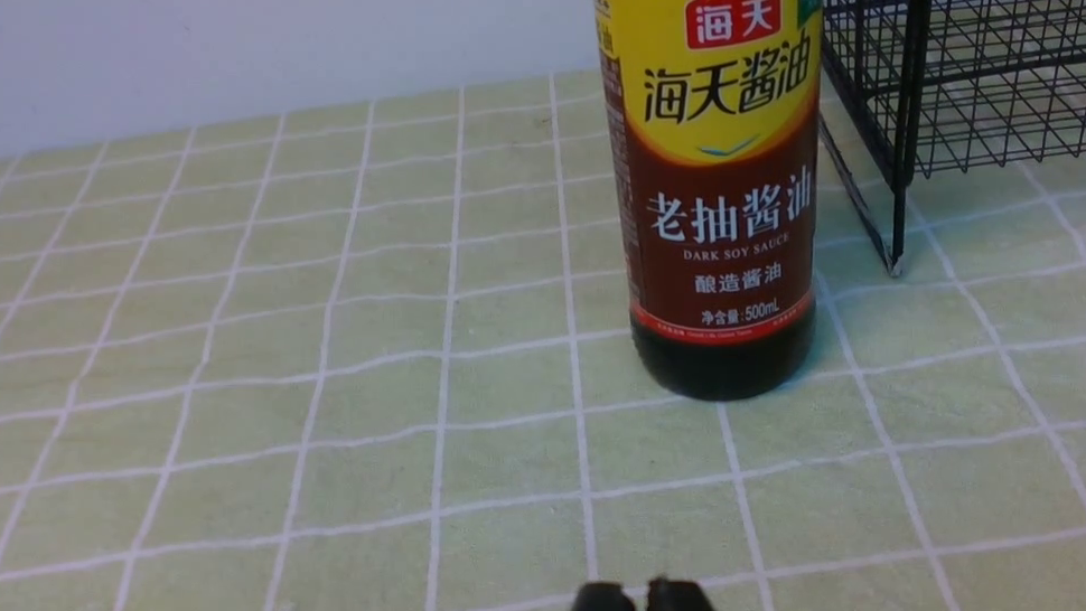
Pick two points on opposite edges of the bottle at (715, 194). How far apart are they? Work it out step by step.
True size ≈ 5.8 cm
Edges: (618, 194), (814, 194)
Size in the image = 814 - 618 = 196 px
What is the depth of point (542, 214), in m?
0.446
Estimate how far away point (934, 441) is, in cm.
31.7
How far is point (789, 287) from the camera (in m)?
0.316
